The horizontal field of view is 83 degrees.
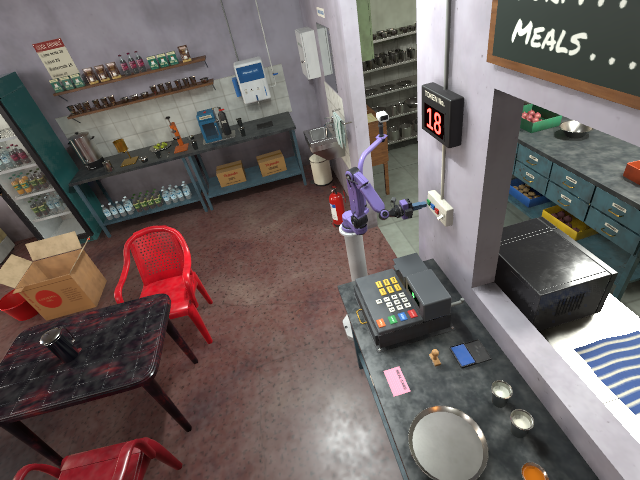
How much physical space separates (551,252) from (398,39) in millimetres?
3908

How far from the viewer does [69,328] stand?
94.07 inches

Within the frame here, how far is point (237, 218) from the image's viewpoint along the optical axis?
448.2cm

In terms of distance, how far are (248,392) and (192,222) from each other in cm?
264.1

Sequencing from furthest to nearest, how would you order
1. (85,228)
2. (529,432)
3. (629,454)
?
1. (85,228)
2. (529,432)
3. (629,454)

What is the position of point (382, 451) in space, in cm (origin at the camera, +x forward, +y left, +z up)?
(214.1, -37.0, -125.3)

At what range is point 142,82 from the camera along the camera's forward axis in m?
4.257

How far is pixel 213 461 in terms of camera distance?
2.265 metres

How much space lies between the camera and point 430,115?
1.554 meters

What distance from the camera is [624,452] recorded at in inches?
45.09

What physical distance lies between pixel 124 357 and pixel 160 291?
0.911m

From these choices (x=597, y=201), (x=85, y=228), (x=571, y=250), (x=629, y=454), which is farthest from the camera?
(x=85, y=228)

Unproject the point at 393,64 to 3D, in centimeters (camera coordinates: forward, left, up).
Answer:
(435.6, -88.6, 211.5)

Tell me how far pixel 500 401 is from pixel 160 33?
4641 mm

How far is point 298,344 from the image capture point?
2.845 m

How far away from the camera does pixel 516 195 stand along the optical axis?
3550 millimetres

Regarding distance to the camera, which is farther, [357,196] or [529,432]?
[357,196]

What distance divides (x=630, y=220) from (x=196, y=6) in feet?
14.579

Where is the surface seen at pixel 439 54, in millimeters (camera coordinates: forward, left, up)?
(1468, -486, 754)

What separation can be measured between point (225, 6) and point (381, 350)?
4.087 m

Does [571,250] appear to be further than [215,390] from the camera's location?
No

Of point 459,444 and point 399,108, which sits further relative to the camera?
point 399,108

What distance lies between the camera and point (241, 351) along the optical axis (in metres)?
2.889
